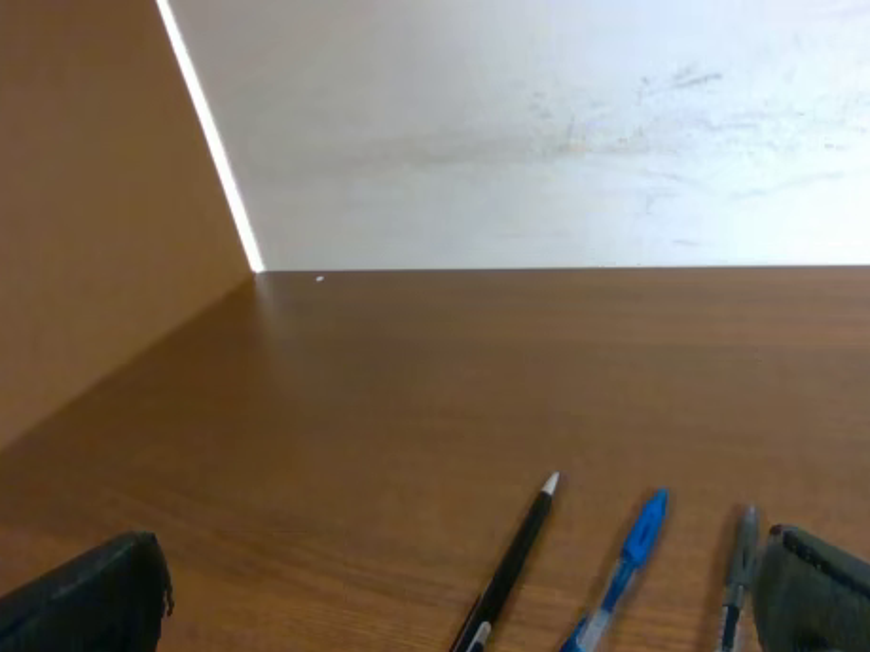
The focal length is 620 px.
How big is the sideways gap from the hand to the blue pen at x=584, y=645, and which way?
Right: 5.1 centimetres.
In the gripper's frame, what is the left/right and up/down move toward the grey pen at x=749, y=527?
Right: 14.0 centimetres; down: 14.2 centimetres.
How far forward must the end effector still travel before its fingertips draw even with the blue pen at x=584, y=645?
10.8 centimetres.
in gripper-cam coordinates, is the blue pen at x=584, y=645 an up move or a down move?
Down.
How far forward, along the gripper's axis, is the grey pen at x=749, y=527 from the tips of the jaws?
16.0 centimetres.
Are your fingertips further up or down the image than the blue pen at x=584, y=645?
Up.
